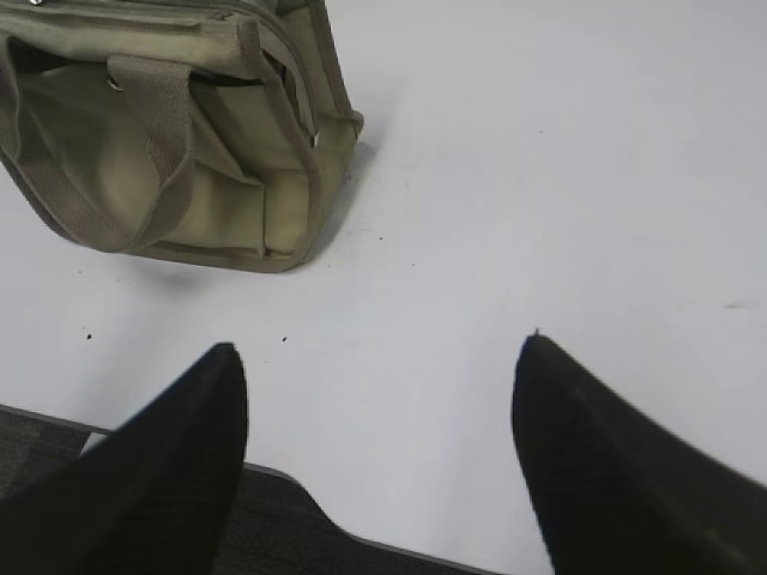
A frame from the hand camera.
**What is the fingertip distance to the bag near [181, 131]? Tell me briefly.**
approx 25.5cm

